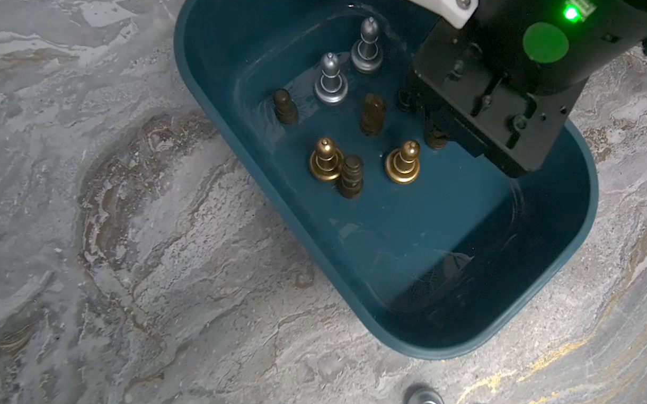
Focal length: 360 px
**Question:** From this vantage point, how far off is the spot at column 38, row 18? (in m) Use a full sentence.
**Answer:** The spot at column 38, row 18 is at a depth of 0.295 m.

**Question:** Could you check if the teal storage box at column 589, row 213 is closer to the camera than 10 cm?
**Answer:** No

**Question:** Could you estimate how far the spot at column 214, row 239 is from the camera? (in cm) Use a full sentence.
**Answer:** The estimated depth of the spot at column 214, row 239 from the camera is 25.1 cm.

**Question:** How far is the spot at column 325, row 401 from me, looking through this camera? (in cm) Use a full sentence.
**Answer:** In camera coordinates, the spot at column 325, row 401 has a depth of 22.4 cm.

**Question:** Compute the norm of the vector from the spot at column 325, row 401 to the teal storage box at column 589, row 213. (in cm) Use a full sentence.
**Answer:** The straight-line distance between the spot at column 325, row 401 and the teal storage box at column 589, row 213 is 19.2 cm.

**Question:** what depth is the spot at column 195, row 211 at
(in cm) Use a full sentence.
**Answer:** The distance from the camera to the spot at column 195, row 211 is 25.7 cm.

